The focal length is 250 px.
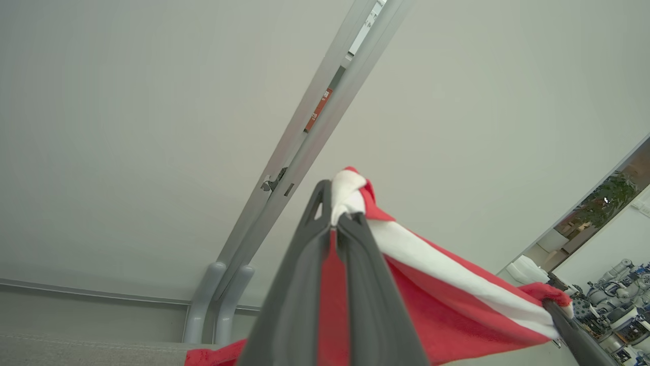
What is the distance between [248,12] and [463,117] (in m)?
0.460

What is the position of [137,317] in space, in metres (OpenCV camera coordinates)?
(-0.437, 0.334, 0.556)

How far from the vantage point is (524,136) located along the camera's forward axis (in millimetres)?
608

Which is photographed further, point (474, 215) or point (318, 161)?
point (474, 215)

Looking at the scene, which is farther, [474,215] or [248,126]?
[474,215]

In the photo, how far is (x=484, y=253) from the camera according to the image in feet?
2.736

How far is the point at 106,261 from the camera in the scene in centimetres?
50.2

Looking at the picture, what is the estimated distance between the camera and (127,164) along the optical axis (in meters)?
0.410

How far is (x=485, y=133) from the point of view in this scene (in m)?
0.570

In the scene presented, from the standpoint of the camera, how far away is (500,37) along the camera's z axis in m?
0.457

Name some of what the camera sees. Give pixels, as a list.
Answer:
- garment (447,300)

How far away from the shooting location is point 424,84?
0.470 metres

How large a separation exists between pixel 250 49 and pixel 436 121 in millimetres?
385

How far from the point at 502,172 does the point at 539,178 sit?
0.542 ft

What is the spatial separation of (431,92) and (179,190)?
518 millimetres

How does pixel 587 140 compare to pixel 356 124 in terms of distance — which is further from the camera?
pixel 587 140

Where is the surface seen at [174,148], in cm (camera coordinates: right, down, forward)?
(-25.5, -4.5, 41.5)

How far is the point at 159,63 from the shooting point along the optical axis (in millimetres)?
348
